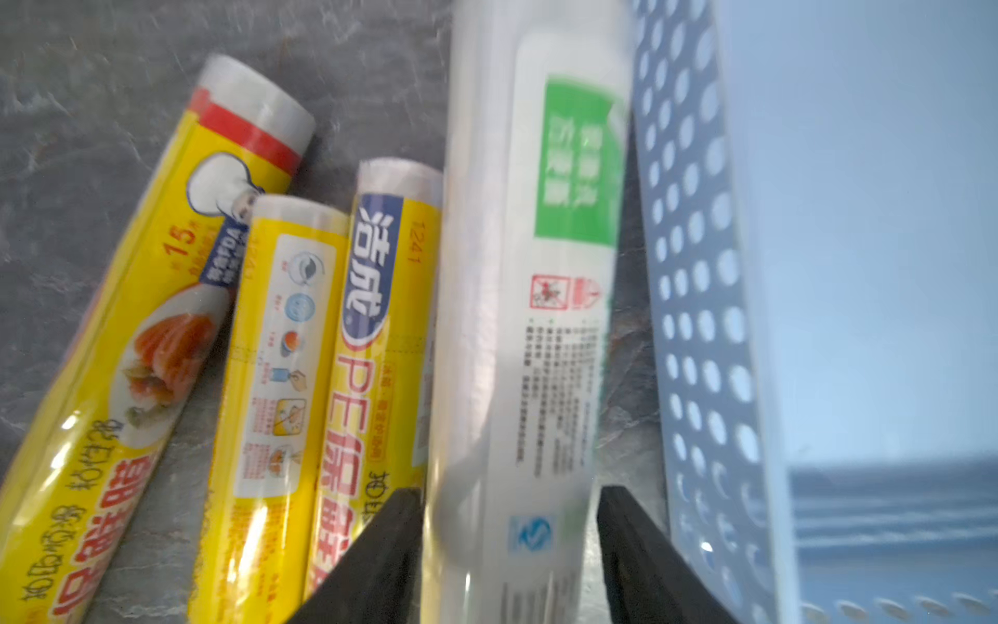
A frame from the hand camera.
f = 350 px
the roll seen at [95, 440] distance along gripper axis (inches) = 1.3
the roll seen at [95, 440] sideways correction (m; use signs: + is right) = -0.153
